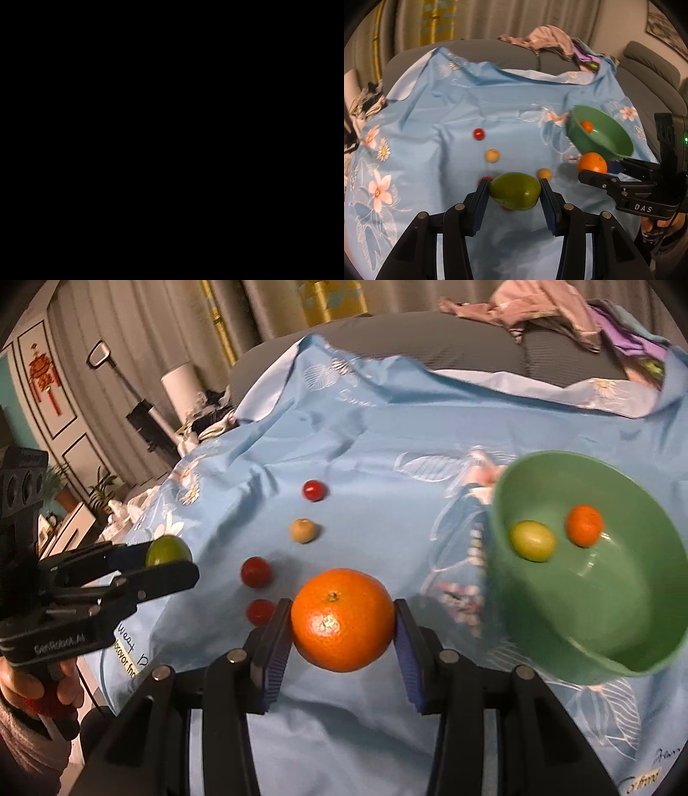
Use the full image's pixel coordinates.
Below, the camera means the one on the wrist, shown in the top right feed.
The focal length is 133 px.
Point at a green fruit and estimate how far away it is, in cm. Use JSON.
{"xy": [515, 191], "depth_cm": 9.8}
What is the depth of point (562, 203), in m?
0.080
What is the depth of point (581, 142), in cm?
26.7
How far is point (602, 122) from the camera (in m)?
0.358
